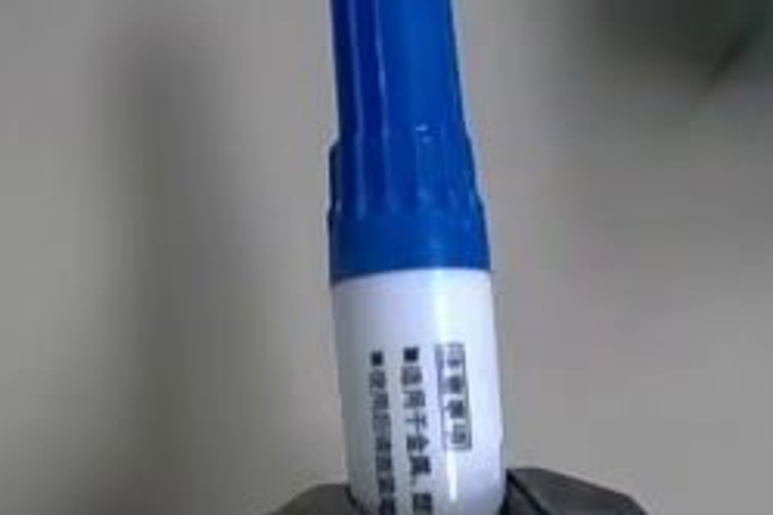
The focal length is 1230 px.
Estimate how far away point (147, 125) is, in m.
0.131
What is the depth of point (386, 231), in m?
0.094
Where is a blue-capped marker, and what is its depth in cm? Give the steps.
Position in the image: (405, 221)
Endpoints: (364, 510), (503, 498)
Size in the image = sqrt((503 - 364)^2 + (510 - 498)^2) = 140 px
True size: about 1.1 cm
Distance = focal length * true size / size in the image = 1230 * 1.1 / 140 = 9.7 cm
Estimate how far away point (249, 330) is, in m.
0.127
